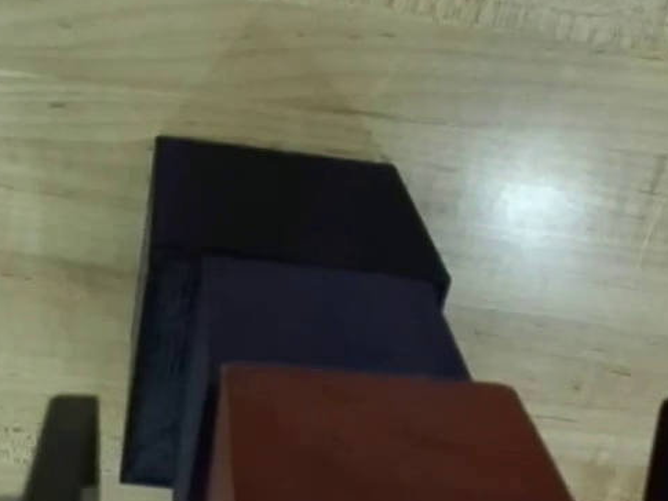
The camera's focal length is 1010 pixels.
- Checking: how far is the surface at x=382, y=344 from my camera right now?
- That's 19.6 cm.
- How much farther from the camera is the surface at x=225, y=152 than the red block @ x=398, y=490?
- Around 12.5 cm, I think.
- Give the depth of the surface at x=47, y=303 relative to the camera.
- 29.1 cm from the camera.
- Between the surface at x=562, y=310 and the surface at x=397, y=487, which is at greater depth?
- I think the surface at x=562, y=310.
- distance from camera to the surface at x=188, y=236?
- Maybe 21.6 cm.
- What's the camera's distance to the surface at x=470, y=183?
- 28.9 cm or so.
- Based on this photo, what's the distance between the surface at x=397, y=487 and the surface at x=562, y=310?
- Close to 17.7 cm.
